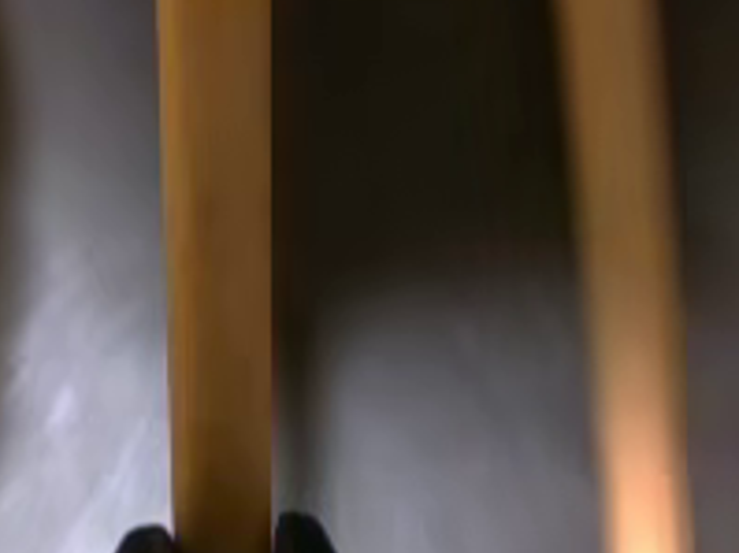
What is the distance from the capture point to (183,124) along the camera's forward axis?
11.1 cm

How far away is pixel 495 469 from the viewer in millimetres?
124

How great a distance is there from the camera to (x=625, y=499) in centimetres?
12.5

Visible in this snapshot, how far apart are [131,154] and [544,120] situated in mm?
39

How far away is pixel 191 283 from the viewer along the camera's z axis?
4.53 inches

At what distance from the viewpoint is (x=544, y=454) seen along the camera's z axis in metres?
0.124

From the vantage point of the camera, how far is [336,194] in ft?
0.378

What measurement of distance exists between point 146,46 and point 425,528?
5.6cm

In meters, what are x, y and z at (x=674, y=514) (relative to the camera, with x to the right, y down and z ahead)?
(0.029, 0.023, 0.126)

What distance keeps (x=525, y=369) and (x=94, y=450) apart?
4.4cm

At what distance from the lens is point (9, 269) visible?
11.7cm

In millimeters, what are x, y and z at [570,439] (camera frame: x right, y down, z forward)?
(19, 16, 123)

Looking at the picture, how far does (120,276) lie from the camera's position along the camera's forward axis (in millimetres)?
118

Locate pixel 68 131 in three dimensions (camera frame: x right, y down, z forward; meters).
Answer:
(-0.029, -0.014, 0.113)

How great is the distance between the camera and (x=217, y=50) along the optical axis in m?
0.109
